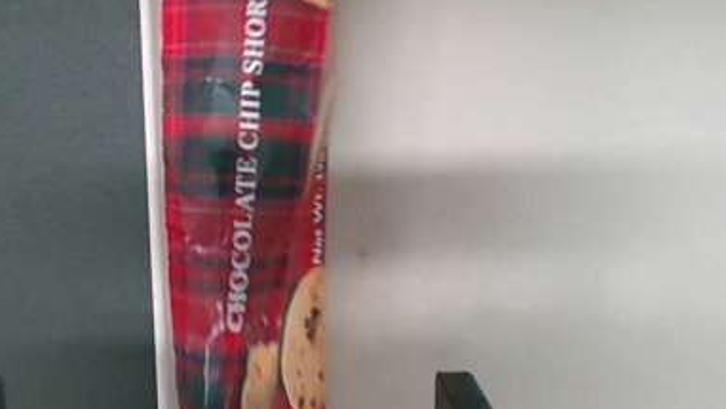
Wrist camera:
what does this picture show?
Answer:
a red and green plaid packet of chocolate chip cookies, partly hidden by a plain pale surface, with a dark grey area on the left.
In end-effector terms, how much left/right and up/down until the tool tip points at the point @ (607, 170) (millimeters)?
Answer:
Right: 126 millimeters / up: 28 millimeters
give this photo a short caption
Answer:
plaid cookie packet beside a pale surface
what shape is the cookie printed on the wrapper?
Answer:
rounded, partly cut off
